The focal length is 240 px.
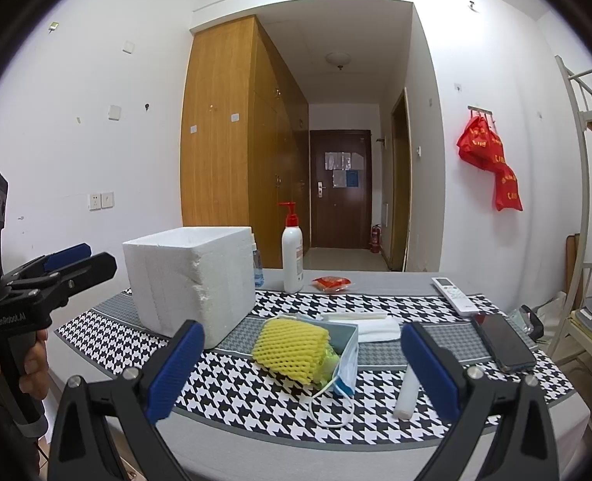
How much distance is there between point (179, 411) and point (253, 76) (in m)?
1.92

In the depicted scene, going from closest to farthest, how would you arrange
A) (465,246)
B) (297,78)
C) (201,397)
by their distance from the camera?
1. (201,397)
2. (465,246)
3. (297,78)

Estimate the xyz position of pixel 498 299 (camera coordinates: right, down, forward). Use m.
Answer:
(1.443, 0.395, 1.190)

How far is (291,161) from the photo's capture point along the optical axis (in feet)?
9.02

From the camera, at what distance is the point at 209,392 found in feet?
0.75

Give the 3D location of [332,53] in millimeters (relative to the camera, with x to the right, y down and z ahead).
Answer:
(382, -2066, 1985)

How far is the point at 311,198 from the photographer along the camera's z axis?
4.02 m

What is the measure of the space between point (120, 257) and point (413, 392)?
1501 millimetres

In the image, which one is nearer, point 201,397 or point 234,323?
point 201,397

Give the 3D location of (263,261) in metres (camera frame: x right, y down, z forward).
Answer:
(-0.268, 0.169, 1.915)

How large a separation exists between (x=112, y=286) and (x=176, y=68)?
1661 mm

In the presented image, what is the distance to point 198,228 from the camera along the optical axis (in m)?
0.46

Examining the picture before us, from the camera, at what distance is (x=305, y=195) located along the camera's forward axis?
12.068 feet

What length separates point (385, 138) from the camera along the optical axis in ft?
10.21

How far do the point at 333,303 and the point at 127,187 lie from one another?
4.518 ft

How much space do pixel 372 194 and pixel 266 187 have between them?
2.42 m

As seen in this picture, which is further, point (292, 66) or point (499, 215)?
point (292, 66)

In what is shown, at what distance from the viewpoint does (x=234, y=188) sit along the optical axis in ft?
5.21

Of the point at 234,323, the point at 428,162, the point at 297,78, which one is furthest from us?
the point at 297,78

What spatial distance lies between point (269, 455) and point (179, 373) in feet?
0.53

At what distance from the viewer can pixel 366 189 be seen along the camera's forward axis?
149.21 inches

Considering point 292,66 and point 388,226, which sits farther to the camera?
point 388,226

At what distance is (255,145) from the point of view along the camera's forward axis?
5.387ft
